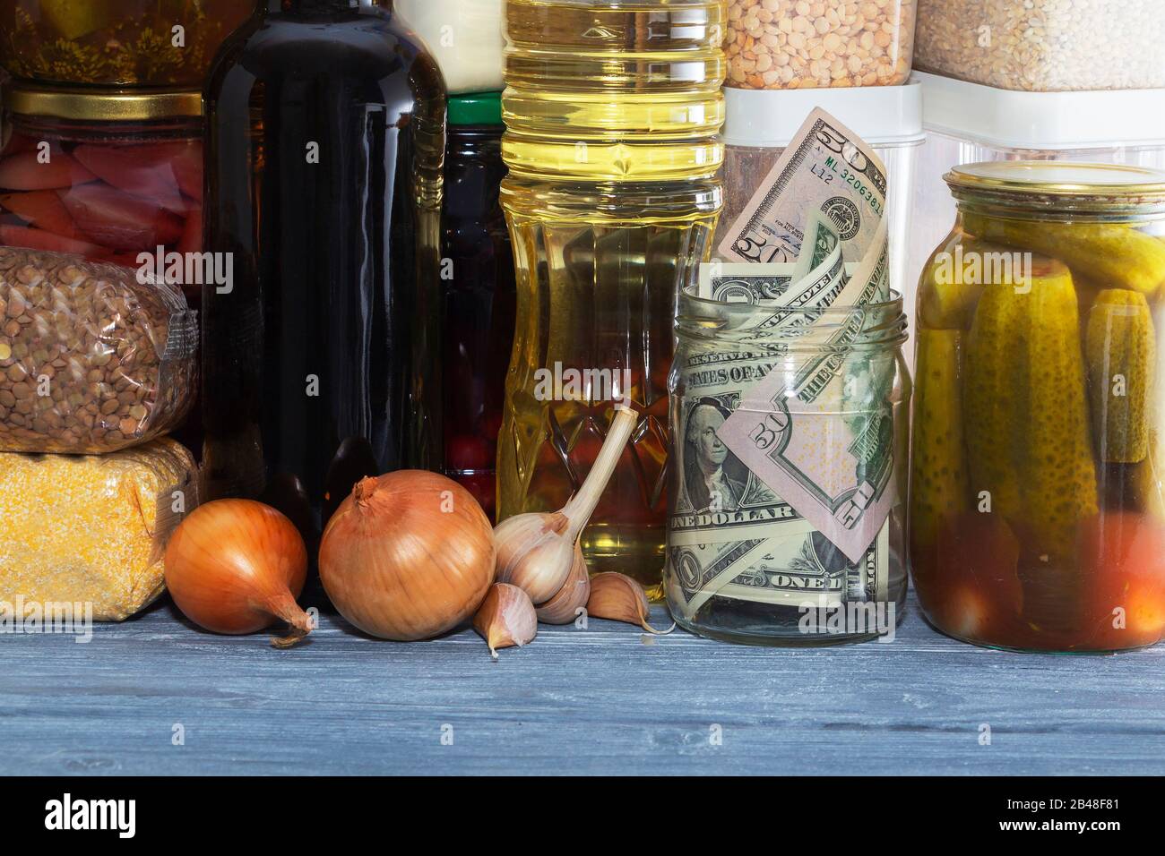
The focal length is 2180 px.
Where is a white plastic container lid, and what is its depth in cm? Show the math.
Location: (838, 101)
Endpoints: (726, 115), (921, 111)
Apparent size = sqrt((921 - 726)**2 + (115 - 111)**2) = 195 px
Physical size ~ 8.4 cm
Depth = focal length * physical size / apparent size = 2180 * 8.4 / 195 = 93.9 cm
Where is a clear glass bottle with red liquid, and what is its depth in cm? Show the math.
Location: (477, 291)
Endpoints: (477, 96), (490, 518)
Apparent size = sqrt((490 - 477)**2 + (518 - 96)**2) = 422 px
Physical size ~ 18.7 cm
Depth = focal length * physical size / apparent size = 2180 * 18.7 / 422 = 96.6 cm
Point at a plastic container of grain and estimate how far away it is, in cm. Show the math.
Location: (851, 109)
Endpoints: (723, 138), (917, 151)
Apparent size = sqrt((917 - 723)**2 + (151 - 138)**2) = 194 px
Physical size ~ 8.3 cm
Depth = focal length * physical size / apparent size = 2180 * 8.3 / 194 = 93.3 cm
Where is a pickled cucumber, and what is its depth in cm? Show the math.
Location: (1055, 419)
Endpoints: (1052, 275), (1059, 559)
Apparent size = sqrt((1059 - 1052)**2 + (559 - 275)**2) = 284 px
Physical size ~ 11.0 cm
Depth = focal length * physical size / apparent size = 2180 * 11.0 / 284 = 84.4 cm
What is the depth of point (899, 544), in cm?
90.2
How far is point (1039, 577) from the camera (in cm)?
85.3
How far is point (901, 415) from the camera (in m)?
0.90
